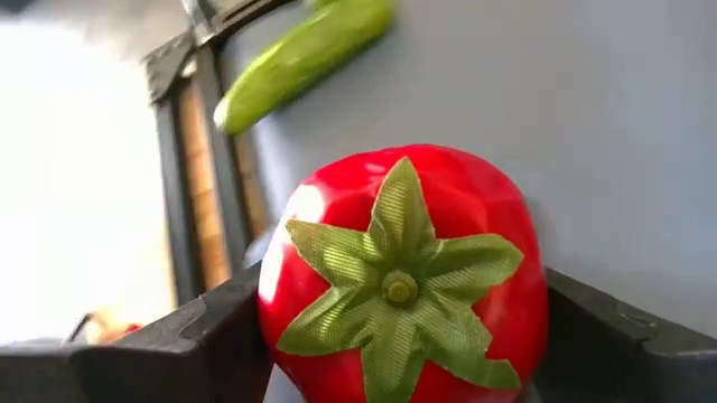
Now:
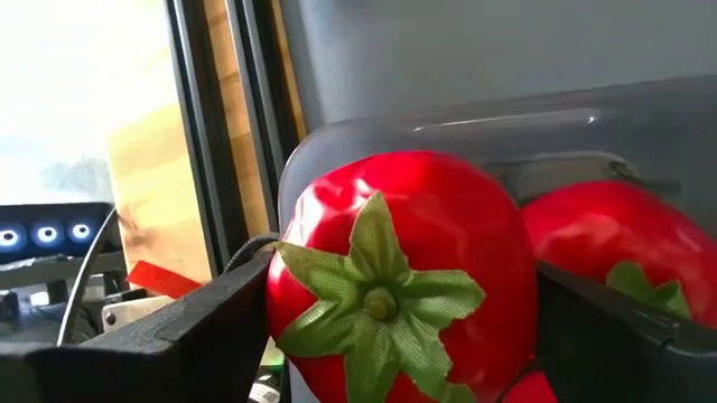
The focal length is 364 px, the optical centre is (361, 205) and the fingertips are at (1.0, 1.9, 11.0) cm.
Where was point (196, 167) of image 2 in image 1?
[171, 263]
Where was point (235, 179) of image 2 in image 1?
[204, 271]
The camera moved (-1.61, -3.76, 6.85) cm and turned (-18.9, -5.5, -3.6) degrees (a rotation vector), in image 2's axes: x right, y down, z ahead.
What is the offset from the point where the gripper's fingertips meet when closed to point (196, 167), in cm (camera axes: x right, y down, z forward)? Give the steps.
In image 1: (171, 263)
Lens distortion: small
Corrected for the turn = (171, 263) rotated by (18.9, 5.5, 3.6) degrees = (213, 131)
Parallax in y = 131 − 167 = -36 px
Pixels from centre = 131 − 205 = -74 px
Depth = (focal length × move down − pixels from centre × move ahead) / parallax = (364 × (-3.76) − (-74) × 6.85) / (-36) = (-1368.64 − (-506.9)) / (-36) = -861.74 / (-36) = 23.9 cm
Right of the camera = (x − centre x) × depth / focal length = (196 − 361) × 23.9 / 364 = -10.8 cm
Down from the camera = (y − centre y) × depth / focal length = (167 − 205) × 23.9 / 364 = -2.5 cm
From the fingertips = (right, down, depth) − fingertips = (-10.8, -2.5, 23.9) − (1.0, 1.9, 11.0) = (-11.8, -4.4, 12.9) cm
Between the fingers? no
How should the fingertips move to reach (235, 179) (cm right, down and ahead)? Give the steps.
In image 1: (204, 271)
Lens distortion: small
Corrected for the turn = (204, 271) rotated by (18.9, 5.5, 3.6) degrees = (244, 141)
Parallax in y = 141 − 179 = -38 px
Pixels from centre = 141 − 205 = -64 px
Depth = (focal length × move down − pixels from centre × move ahead) / parallax = (364 × (-3.76) − (-64) × 6.85) / (-38) = (-1368.64 − (-438.4)) / (-38) = -930.24 / (-38) = 24.5 cm
Right of the camera = (x − centre x) × depth / focal length = (235 − 361) × 24.5 / 364 = -8.5 cm
Down from the camera = (y − centre y) × depth / focal length = (179 − 205) × 24.5 / 364 = -1.8 cm
From the fingertips = (right, down, depth) − fingertips = (-8.5, -1.8, 24.5) − (1.0, 1.9, 11.0) = (-9.5, -3.7, 13.5) cm
Between the fingers? no
